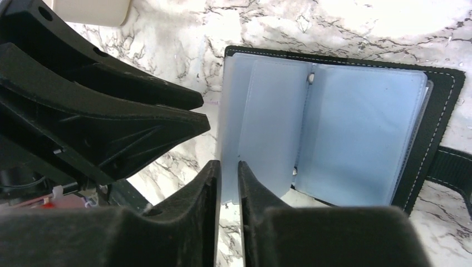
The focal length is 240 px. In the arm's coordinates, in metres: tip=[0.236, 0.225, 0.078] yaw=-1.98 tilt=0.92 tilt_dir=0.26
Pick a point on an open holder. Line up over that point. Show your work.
Open holder: at (440, 100)
Going straight down, the gripper lands at: (228, 165)
Gap right in the picture ≈ 0.098 m
Gap up in the picture ≈ 0.039 m
Picture right, in the arm's axes = (cos(yaw), sin(yaw)) = (cos(-1.98), sin(-1.98)) = (-0.398, -0.917)
Picture up, in the arm's axes = (-sin(yaw), cos(yaw)) = (0.917, -0.398)
Move = gap right × picture right + gap up × picture up = 0.098 × (-0.398, -0.917) + 0.039 × (0.917, -0.398) = (-0.003, -0.105) m
Target = tip + move = (0.236, 0.225) + (-0.003, -0.105) = (0.233, 0.120) m
Length of the move = √((-0.003)² + (-0.105)²) = 0.105 m
Lined up before the move (within 0.02 m)? 0.105 ≥ 0.02, so no
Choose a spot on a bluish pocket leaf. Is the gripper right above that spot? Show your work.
Bluish pocket leaf: at (261, 122)
Going straight down, the gripper lands at: (228, 165)
Gap right in the picture ≈ 0.015 m
Gap up in the picture ≈ 0.026 m
Picture right, in the arm's axes = (cos(yaw), sin(yaw)) = (cos(-1.98), sin(-1.98)) = (-0.398, -0.917)
Picture up, in the arm's axes = (-sin(yaw), cos(yaw)) = (0.917, -0.398)
Move = gap right × picture right + gap up × picture up = 0.015 × (-0.398, -0.917) + 0.026 × (0.917, -0.398) = (0.018, -0.024) m
Target = tip + move = (0.236, 0.225) + (0.018, -0.024) = (0.254, 0.201) m
Length of the move = √(0.018² + (-0.024)²) = 0.030 m
Lined up (within 0.02 m)? 0.030 ≥ 0.02, so no
